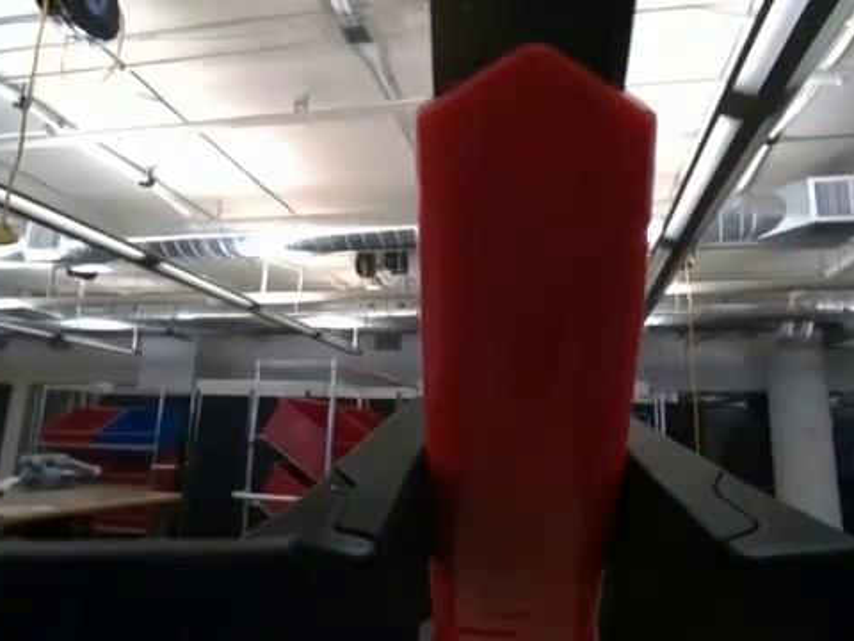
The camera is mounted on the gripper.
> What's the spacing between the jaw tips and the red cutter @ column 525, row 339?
~0.043 m
